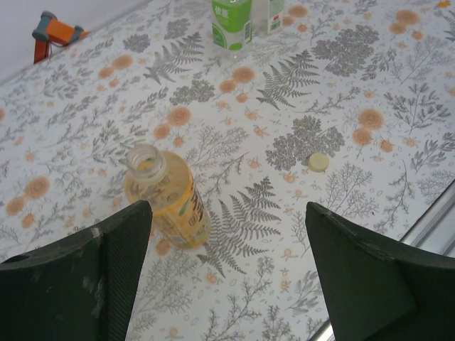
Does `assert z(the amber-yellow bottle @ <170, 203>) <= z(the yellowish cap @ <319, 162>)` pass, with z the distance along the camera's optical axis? Yes
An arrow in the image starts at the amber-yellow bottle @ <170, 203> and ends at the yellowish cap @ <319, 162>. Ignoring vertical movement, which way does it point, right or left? Right
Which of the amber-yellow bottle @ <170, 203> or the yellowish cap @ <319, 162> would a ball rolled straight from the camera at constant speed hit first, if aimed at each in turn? The amber-yellow bottle
